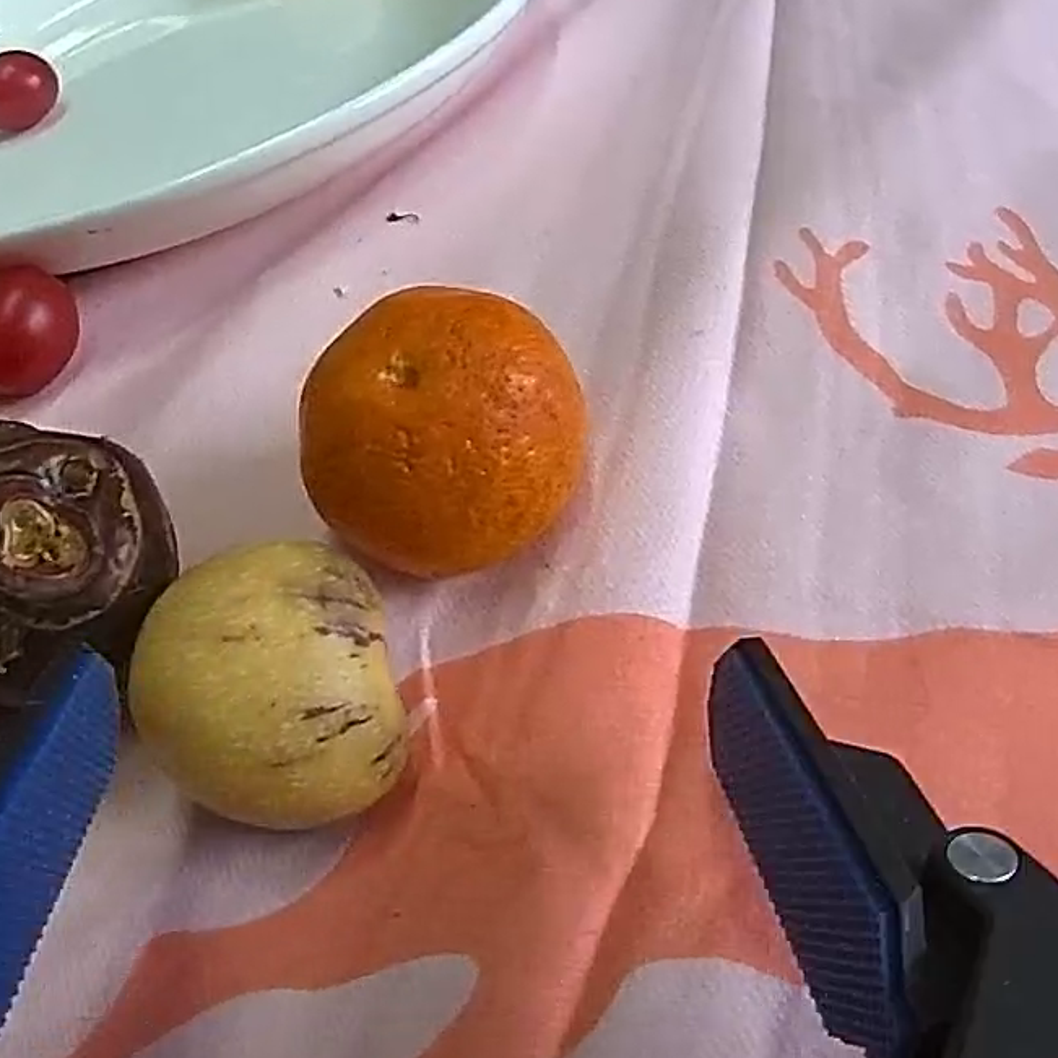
Would it be wrong to deny that the red cherry tomato at [18, 320] is to the left of the mandarin at [442, 415], from the camera's perspective?

yes

Would a hand coming straight in from the left edge of the frame pass the red cherry tomato at [18, 320]'s horizontal position before reaching the mandarin at [442, 415]'s?

yes

Suppose you list the objects from nearest to farthest relative to the camera. Is the mandarin at [442, 415] listed later than the red cherry tomato at [18, 320]?

no

A robot must accept the correct claim about distance to the camera. Which does it accept: the mandarin at [442, 415] is nearer or the red cherry tomato at [18, 320] is nearer?

the mandarin is nearer

